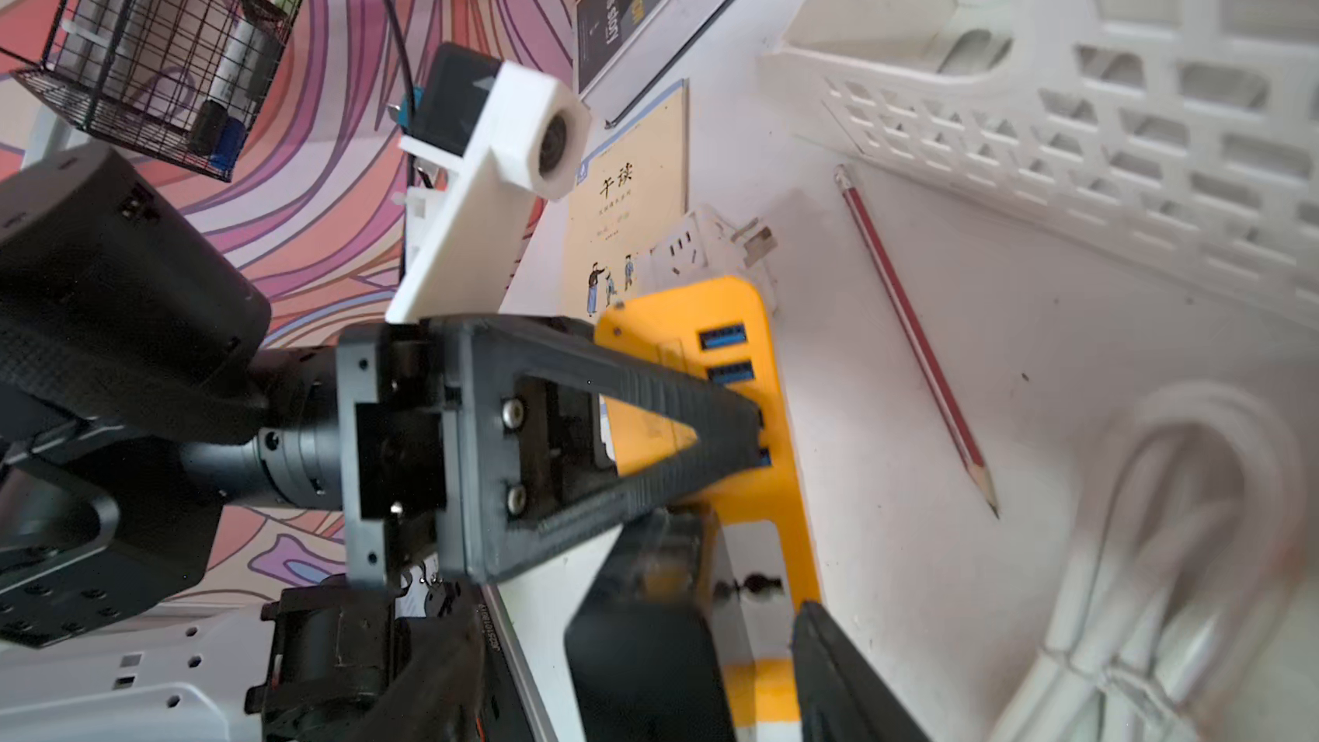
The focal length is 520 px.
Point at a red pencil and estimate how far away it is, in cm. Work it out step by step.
Location: (918, 340)
Edge pixels: (838, 165), (997, 514)
Size in the image = √((997 − 838)² + (514 − 165)²) = 384 px
Physical size ≈ 18.4 cm
Distance = focal length × physical size ÷ size in the image = 520 × 18.4 ÷ 384 = 24.9 cm
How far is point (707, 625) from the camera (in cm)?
9.2
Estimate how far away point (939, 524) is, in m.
0.21
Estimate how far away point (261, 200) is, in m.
0.50
